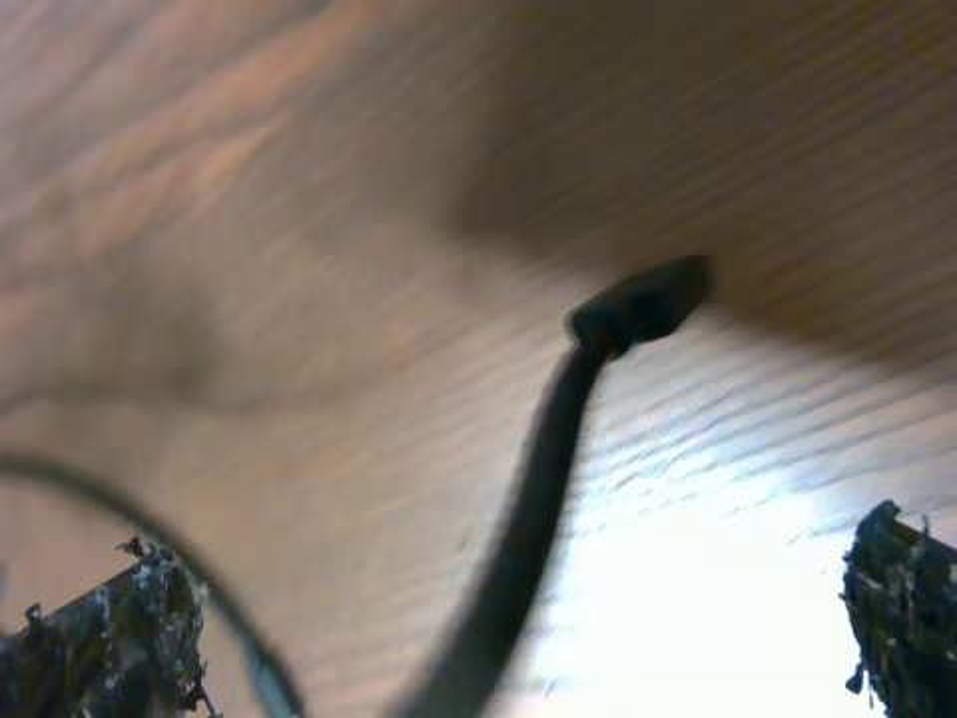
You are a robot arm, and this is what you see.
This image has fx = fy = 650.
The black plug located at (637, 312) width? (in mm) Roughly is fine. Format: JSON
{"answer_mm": 16}

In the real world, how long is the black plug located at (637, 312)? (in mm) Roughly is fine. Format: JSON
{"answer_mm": 35}

